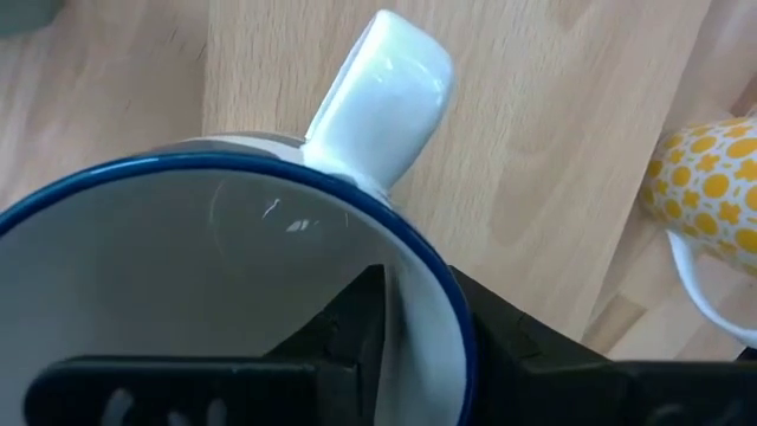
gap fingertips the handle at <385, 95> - 5cm.
